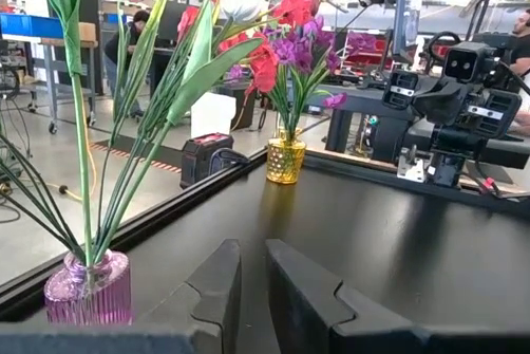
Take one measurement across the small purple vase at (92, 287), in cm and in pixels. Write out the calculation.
True size ≈ 5.8 cm
Endpoints: (44, 289), (130, 287)
Apparent size = √((130 − 44)² + (289 − 287)²) = 86 px
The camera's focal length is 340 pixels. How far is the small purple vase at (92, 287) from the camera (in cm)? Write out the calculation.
Distance from the camera = focal length × true size ÷ apparent size = 340 × 5.8 ÷ 86 = 22.9 cm
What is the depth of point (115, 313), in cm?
25.0
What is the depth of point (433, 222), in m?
0.55
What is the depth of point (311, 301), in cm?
6.7
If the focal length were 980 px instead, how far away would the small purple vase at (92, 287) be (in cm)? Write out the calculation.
Distance from the camera = focal length × true size ÷ apparent size = 980 × 5.8 ÷ 86 = 66.1 cm
